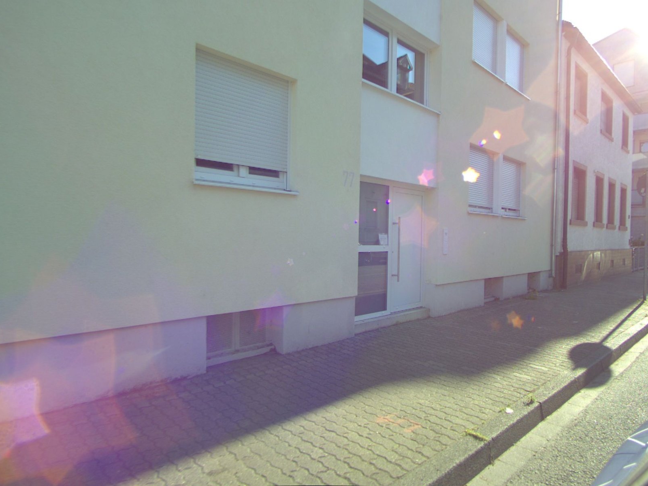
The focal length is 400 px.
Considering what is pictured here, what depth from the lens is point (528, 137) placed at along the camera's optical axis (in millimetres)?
9562

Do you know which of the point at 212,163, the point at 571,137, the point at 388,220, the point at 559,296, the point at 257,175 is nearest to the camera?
the point at 212,163

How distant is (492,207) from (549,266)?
337 cm

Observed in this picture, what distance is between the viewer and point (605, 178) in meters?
14.3

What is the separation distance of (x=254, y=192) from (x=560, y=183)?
9.80 metres

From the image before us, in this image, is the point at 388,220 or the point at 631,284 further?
the point at 631,284

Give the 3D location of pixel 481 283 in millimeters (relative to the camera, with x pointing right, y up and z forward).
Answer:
(3177, -789, 8184)

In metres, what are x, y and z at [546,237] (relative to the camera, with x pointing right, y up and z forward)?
(5.85, 0.14, 10.65)

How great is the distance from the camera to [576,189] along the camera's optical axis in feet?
41.3

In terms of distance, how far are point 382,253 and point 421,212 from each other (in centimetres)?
122

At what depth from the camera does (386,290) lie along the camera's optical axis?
20.9ft

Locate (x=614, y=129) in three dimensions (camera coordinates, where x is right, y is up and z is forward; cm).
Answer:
(1075, 405, 1501)

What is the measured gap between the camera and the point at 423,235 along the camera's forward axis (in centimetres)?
709

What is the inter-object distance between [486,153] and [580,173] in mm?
6330

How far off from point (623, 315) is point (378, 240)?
503 cm

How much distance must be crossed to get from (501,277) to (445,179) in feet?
10.8

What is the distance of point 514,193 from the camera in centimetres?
943

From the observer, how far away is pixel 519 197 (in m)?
9.65

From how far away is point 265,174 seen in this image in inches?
186

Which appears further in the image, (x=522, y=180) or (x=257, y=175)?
(x=522, y=180)

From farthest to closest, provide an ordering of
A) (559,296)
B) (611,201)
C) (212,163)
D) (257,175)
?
(611,201) > (559,296) > (257,175) > (212,163)

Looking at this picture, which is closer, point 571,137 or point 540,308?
point 540,308

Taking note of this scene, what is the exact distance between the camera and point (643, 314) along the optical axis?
757 cm
